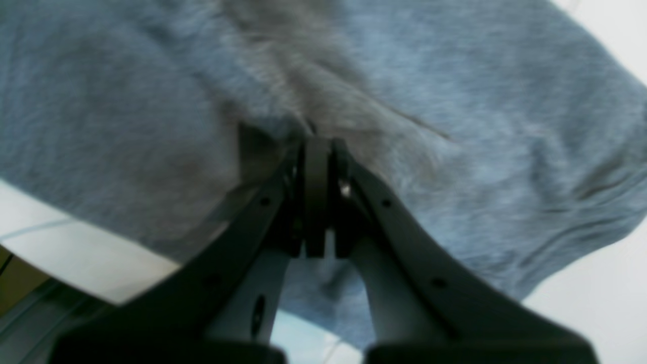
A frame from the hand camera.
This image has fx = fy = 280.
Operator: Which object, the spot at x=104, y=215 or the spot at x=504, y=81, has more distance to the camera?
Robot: The spot at x=104, y=215.
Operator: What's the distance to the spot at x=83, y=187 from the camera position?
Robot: 161 millimetres.
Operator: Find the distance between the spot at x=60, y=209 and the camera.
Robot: 169 millimetres.
